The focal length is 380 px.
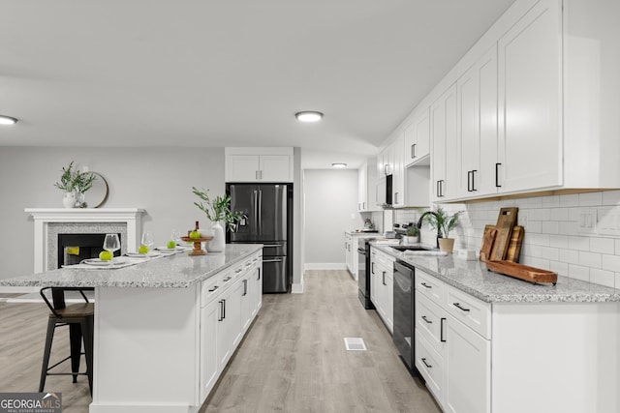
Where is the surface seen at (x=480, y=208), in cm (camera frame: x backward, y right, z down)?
(-322, 145, 2)

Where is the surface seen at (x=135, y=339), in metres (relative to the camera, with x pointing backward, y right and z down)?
(-2.23, -1.03, 0.78)

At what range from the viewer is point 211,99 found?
3.79 m

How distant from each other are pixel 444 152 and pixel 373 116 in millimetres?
1378

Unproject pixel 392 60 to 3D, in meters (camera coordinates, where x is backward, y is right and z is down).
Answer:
(-2.86, 0.62, -1.10)

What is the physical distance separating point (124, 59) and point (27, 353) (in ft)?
9.11

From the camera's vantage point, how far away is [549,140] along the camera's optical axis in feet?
5.81

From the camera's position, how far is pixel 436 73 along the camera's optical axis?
10.2ft

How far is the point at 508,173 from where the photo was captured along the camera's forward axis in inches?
84.6

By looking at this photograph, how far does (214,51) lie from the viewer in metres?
2.70

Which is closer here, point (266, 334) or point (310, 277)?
point (266, 334)

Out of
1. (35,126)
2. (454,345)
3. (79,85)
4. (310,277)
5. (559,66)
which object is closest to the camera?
(559,66)

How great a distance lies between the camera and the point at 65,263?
6219 millimetres

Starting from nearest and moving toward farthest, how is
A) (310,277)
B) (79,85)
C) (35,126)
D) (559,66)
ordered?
(559,66)
(79,85)
(35,126)
(310,277)

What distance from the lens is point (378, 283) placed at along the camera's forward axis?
14.7 feet

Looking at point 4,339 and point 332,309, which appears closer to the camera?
point 4,339

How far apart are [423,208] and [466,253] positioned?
1.87 m

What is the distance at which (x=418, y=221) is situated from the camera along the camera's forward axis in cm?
493

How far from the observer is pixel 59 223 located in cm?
612

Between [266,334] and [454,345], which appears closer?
[454,345]

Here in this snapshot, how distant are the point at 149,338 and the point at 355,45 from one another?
2288 mm

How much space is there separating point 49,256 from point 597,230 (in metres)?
7.05

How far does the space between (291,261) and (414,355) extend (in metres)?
3.61
